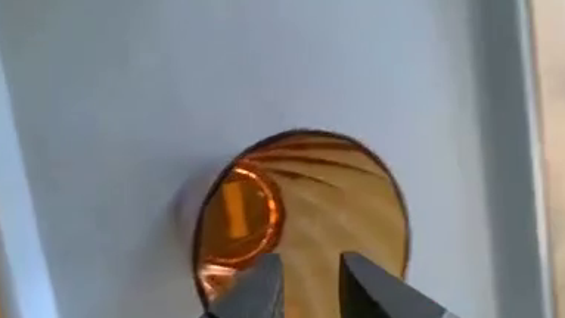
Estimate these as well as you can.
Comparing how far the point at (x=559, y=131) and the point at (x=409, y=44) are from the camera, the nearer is the point at (x=409, y=44).
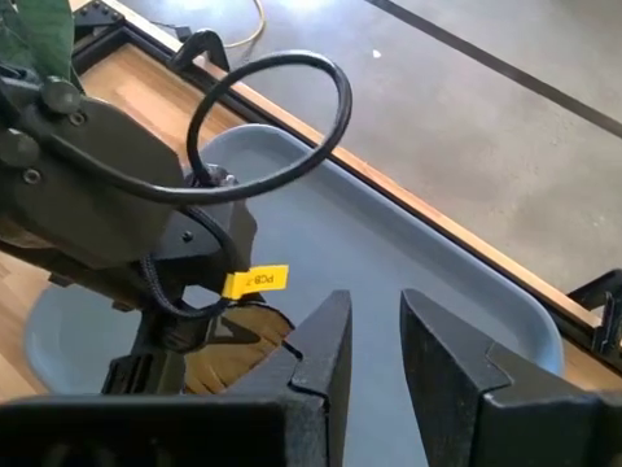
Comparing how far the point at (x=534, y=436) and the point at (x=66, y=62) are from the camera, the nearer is the point at (x=534, y=436).
